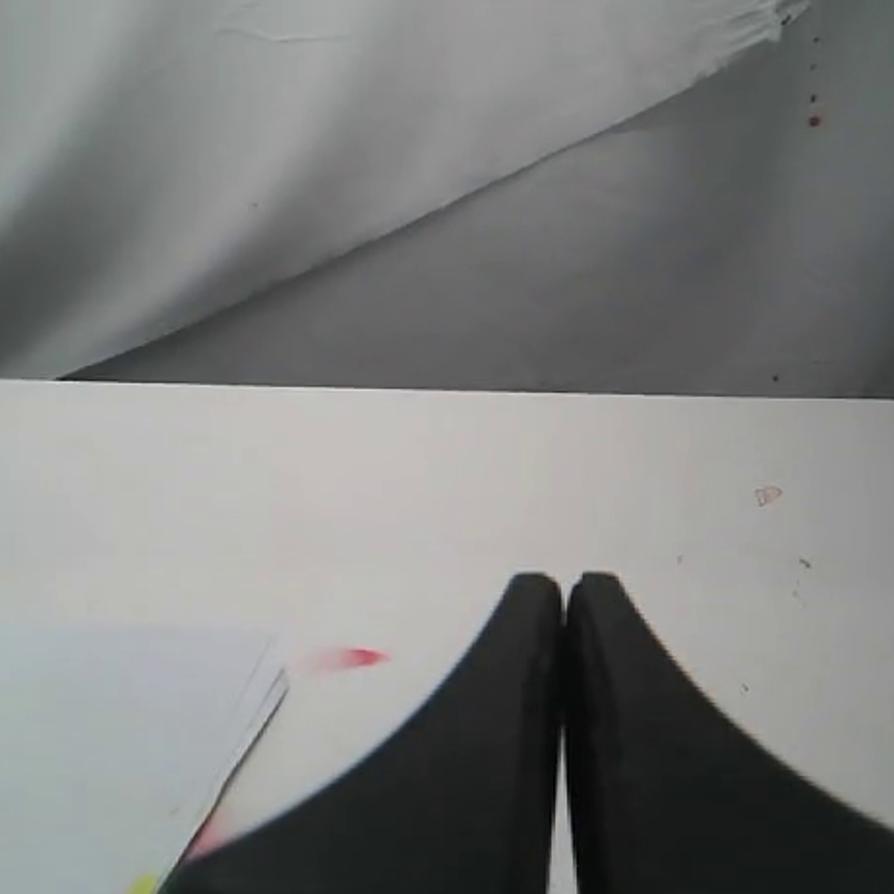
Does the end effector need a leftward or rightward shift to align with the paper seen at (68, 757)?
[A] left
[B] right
[A]

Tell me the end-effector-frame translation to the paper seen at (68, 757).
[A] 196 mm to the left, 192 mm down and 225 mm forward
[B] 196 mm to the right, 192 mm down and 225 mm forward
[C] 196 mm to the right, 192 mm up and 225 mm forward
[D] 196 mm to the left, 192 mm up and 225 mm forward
[A]

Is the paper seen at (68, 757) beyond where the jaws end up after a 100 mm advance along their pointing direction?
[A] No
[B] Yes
[B]

